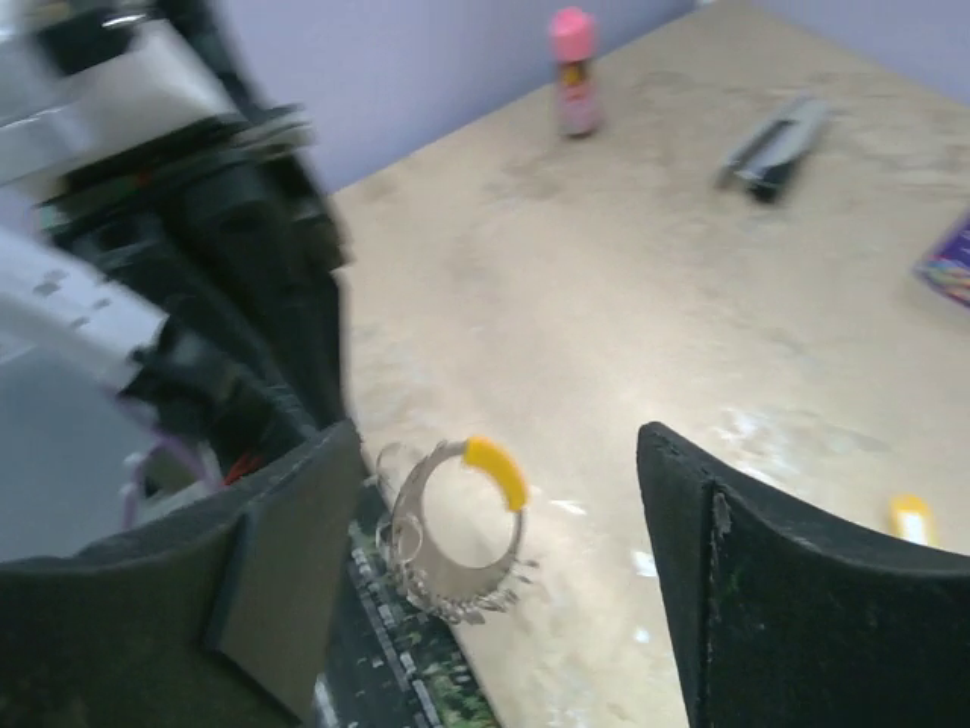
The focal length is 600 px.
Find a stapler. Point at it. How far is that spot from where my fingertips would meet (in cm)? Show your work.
Where the fingertips would meet: at (490, 435), depth ≈ 15.0 cm
Stapler: at (766, 160), depth ≈ 58.2 cm
Forward = object depth - fingertip depth = 58.2 - 15.0 = 43.2 cm
Right of the fingertips ≈ 26.8 cm
Down from the fingertips ≈ -22.5 cm
Straight-line distance = √(forward² + right² + down²) = √(43.2² + 26.8² + (-22.5)²) = 55.6 cm
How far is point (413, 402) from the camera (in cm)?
53.1
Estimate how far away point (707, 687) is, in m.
0.10
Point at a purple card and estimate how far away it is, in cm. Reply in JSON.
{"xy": [944, 269], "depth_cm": 48.2}
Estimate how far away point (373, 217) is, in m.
0.68
